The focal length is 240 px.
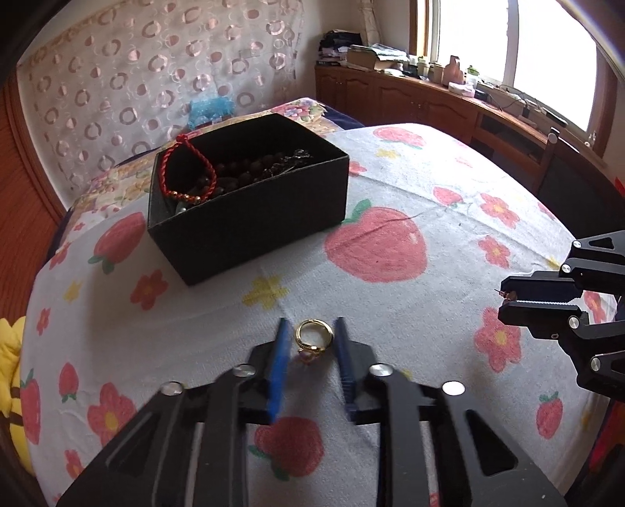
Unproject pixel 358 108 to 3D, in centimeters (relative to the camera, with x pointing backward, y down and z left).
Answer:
(-152.6, -119.8, -35.0)

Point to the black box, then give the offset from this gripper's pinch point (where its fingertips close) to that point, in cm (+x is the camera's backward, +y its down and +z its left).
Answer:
(250, 218), offset (-0.6, -6.2, 3.6)

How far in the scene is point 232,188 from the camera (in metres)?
0.189

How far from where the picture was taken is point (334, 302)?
0.141 metres

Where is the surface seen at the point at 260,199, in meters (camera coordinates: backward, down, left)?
(-0.130, -0.037, 0.029)

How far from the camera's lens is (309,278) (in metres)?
0.152

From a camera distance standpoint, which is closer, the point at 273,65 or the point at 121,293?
the point at 121,293

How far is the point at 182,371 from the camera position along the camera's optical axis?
11.5cm

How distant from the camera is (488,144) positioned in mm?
846

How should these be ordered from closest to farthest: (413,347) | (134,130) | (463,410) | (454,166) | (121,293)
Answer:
(463,410) → (413,347) → (121,293) → (454,166) → (134,130)

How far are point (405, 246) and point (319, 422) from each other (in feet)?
0.427

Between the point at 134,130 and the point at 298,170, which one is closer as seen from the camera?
the point at 298,170

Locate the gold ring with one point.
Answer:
[313, 336]

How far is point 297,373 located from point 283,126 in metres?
0.205

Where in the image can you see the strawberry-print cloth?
(391, 187)

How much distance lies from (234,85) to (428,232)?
6.661 feet

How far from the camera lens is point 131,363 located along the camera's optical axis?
0.114 meters

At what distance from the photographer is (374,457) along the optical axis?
0.281 ft

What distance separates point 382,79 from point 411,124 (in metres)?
1.322

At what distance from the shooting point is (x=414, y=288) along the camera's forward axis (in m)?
0.145

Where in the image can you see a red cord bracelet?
(191,168)
